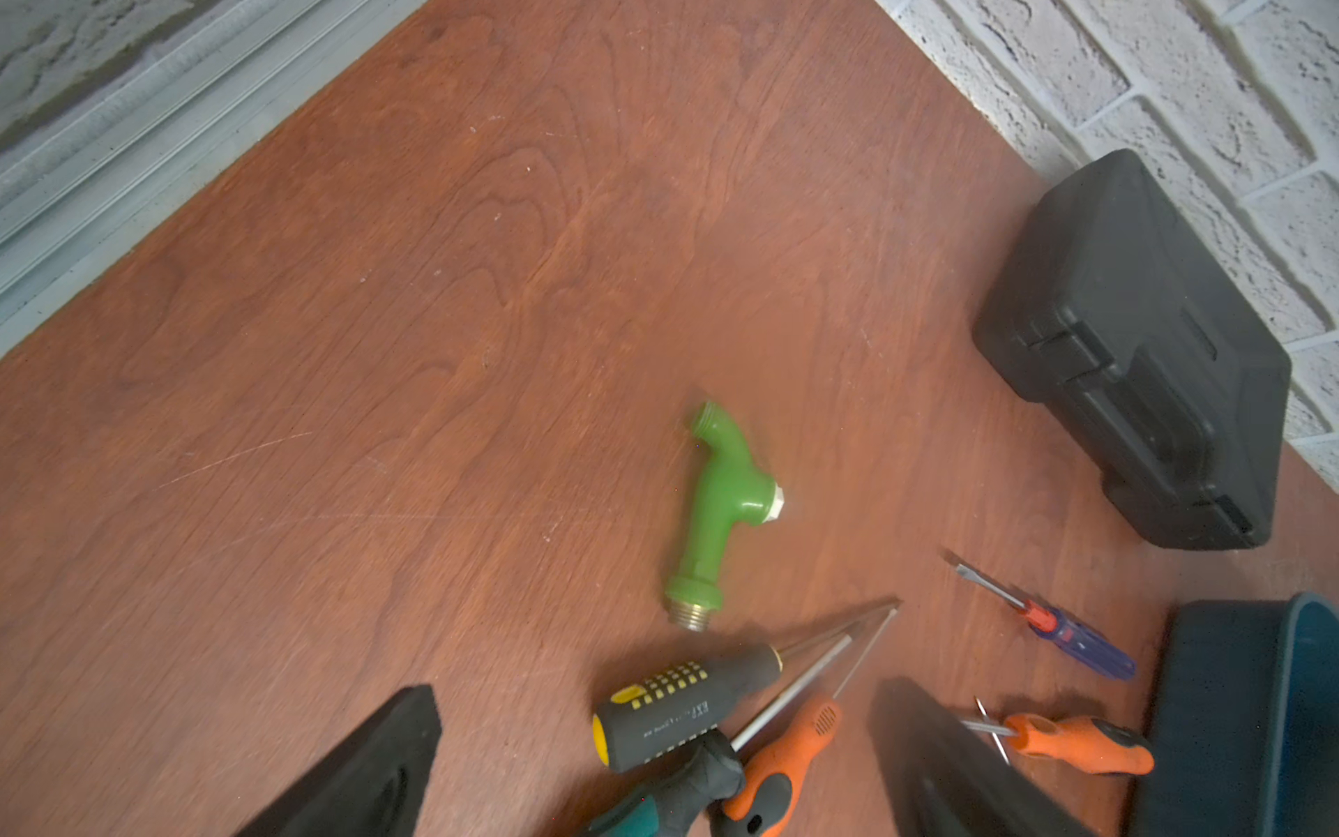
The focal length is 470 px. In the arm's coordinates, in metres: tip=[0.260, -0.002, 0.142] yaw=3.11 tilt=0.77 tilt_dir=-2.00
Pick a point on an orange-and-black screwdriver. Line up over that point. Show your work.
Orange-and-black screwdriver: pixel (1104, 748)
Spot straight below the gripper: (560, 608)
Error right in the image ≈ 0.339 m
Error up in the image ≈ -0.091 m
Image right, in the arm's axes = (cos(yaw), sin(yaw)) = (cos(3.11), sin(3.11)) = (-1.000, 0.032)
Image up, in the arm's axes = (-sin(yaw), cos(yaw)) = (-0.032, -1.000)
Move = error right · image right + error up · image up = 0.339 · (-1.000, 0.032) + (-0.091) · (-0.032, -1.000) = (-0.336, 0.102) m
Target = tip + move = (0.260, -0.002) + (-0.336, 0.102) = (-0.076, 0.100) m
Length of the move = √((-0.336)² + 0.102²) = 0.351 m
Already lined up (within 0.02 m)? 0.351 ≥ 0.02, so no
